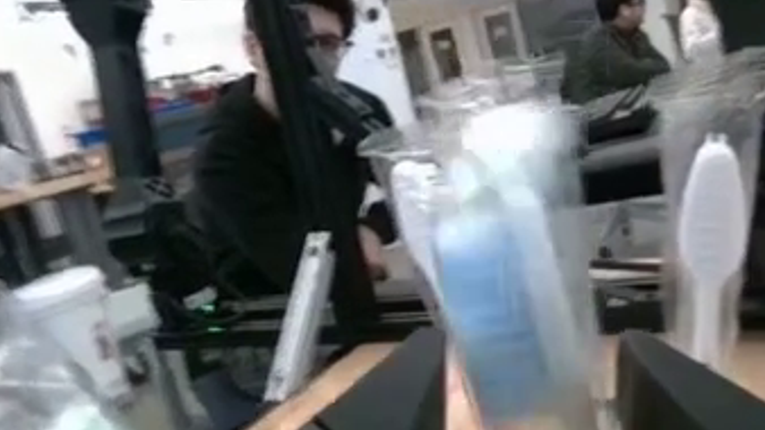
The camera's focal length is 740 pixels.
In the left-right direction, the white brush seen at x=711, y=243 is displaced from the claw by 4.4 cm right.
